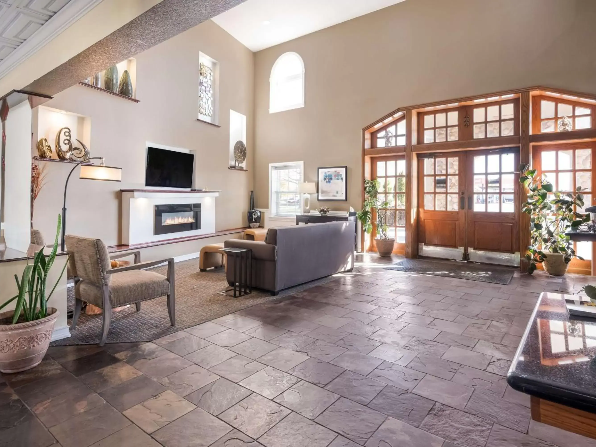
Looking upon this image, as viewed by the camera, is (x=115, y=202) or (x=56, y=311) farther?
(x=115, y=202)

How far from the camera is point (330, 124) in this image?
801 cm

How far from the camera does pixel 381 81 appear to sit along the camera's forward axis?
7.32m

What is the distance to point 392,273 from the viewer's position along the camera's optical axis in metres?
5.68

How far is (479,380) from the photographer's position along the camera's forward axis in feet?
7.50

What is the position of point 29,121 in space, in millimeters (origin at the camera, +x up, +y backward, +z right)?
(914, -3175, -2414)

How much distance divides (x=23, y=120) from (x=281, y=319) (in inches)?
120

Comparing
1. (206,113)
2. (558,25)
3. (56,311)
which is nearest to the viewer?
(56,311)

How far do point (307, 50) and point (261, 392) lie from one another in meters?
8.02

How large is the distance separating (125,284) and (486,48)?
6.71 m

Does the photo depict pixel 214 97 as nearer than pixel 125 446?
No

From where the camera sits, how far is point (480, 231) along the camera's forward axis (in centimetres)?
654

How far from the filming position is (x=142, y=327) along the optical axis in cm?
321

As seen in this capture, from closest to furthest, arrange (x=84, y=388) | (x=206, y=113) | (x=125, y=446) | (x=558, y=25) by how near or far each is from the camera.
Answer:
(x=125, y=446) → (x=84, y=388) → (x=558, y=25) → (x=206, y=113)

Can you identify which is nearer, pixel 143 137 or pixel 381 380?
pixel 381 380

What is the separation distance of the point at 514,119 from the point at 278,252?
4838 mm

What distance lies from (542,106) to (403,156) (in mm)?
2409

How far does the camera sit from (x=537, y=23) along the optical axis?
572 cm

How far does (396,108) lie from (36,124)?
6.04m

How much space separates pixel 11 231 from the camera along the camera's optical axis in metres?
3.37

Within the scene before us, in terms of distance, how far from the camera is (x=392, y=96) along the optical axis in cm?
719

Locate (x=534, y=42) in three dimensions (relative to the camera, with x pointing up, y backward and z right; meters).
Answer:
(2.91, -5.74, 3.81)

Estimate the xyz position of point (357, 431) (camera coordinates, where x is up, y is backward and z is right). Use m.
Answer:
(-1.04, -1.77, 0.30)
